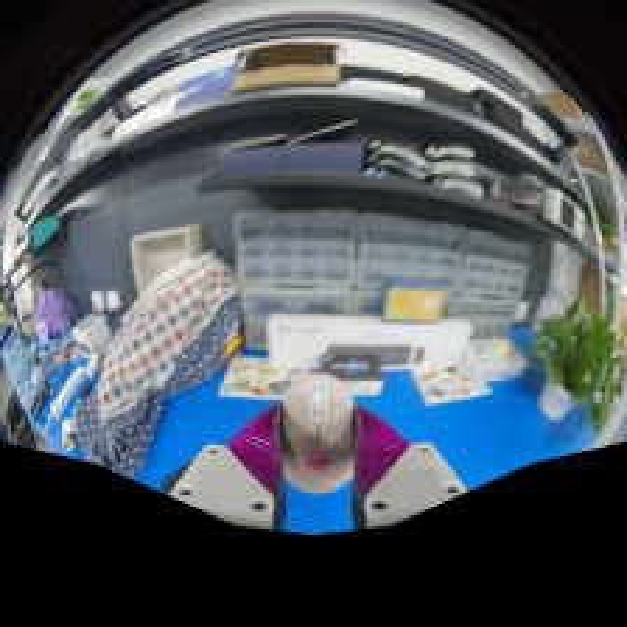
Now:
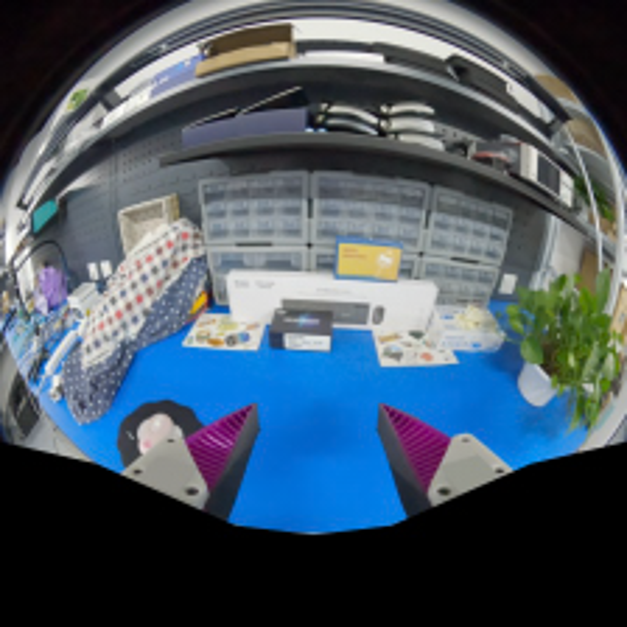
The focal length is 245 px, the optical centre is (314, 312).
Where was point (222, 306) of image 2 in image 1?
[257, 350]
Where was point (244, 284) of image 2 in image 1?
[289, 329]
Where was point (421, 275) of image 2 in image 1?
[455, 314]
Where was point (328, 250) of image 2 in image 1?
[373, 293]
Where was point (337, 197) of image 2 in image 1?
[384, 240]
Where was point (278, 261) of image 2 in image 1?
[321, 305]
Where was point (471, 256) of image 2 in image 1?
[497, 292]
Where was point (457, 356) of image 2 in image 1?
[490, 387]
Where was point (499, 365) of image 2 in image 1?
[524, 389]
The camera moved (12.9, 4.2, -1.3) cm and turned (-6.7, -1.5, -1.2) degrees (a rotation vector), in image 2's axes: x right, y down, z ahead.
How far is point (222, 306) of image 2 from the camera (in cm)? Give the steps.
Match in image 1: (257, 350)
Lens distortion: small
With the camera's turn undone = (257, 350) rotated by (6.7, 1.5, 1.2) degrees = (264, 320)
Shift in x = 264 − 222 = 42 px
Pixels from centre = 264 − 314 = -50 px
Depth = (focal length × move right − pixels from centre × move ahead) / shift = (245 × 12.9 − (-50) × (-1.3)) / 42 = (3160.5 − 65) / 42 = 3095.5 / 42 = 73.7 cm
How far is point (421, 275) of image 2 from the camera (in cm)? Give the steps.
Match in image 1: (455, 314)
Lens distortion: too large to triangulate
Depth by eye ≈ 61.5 cm
